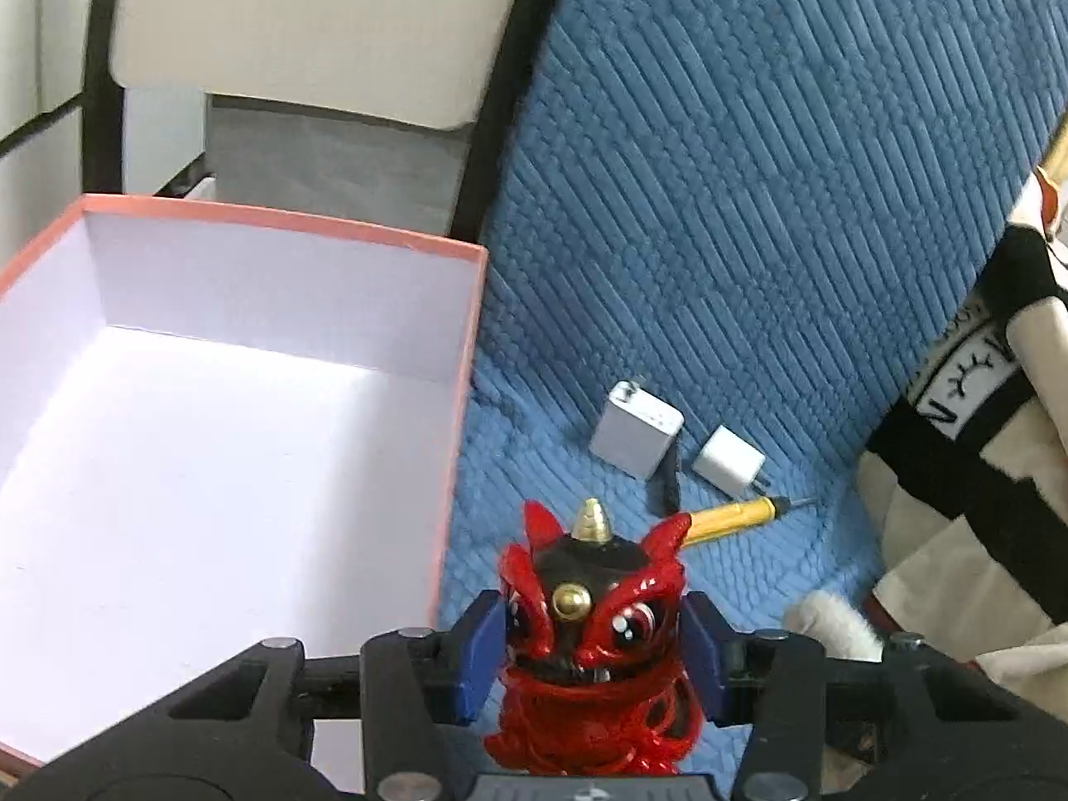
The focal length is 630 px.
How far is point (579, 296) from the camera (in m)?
0.408
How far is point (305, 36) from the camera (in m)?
0.289
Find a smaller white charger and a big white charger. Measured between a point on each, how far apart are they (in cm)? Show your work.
Smaller white charger: pixel (729, 471), depth ≈ 45.7 cm
Big white charger: pixel (636, 442), depth ≈ 43.5 cm
Offset across the image ≈ 7.4 cm
Depth offset = 45.7 - 43.5 = 2.2 cm
Total distance = sqrt(offset across the image^2 + depth offset^2) = sqrt(7.4^2 + 2.2^2) = 7.7 cm
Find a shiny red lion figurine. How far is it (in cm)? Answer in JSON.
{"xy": [593, 645], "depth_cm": 13.4}
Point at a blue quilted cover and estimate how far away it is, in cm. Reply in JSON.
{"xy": [762, 231], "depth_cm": 38.9}
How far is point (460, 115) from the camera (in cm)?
33.1
